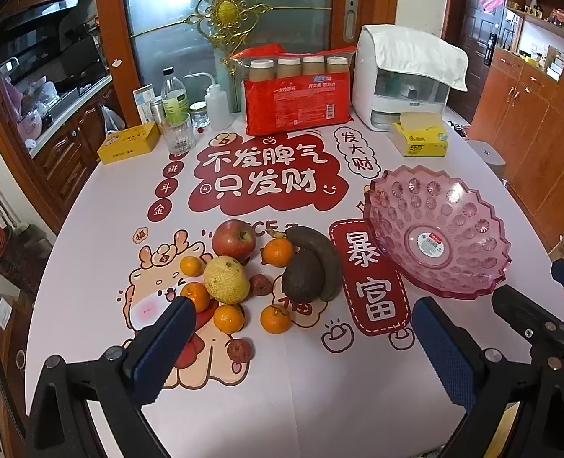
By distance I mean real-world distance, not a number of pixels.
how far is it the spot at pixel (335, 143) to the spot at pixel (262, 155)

In the real scene, the spot at pixel (335, 143) and the spot at pixel (262, 155) are separated by 182 millimeters, point to point.

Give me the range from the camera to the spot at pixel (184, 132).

Looking through the camera, the spot at pixel (184, 132) is about 587 millimeters away.

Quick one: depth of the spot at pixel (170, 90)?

The z-distance from the camera to the spot at pixel (170, 90) is 585 millimeters.

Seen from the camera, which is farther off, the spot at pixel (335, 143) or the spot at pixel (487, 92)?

Out of the spot at pixel (335, 143) and the spot at pixel (487, 92), the one further from the camera is the spot at pixel (487, 92).

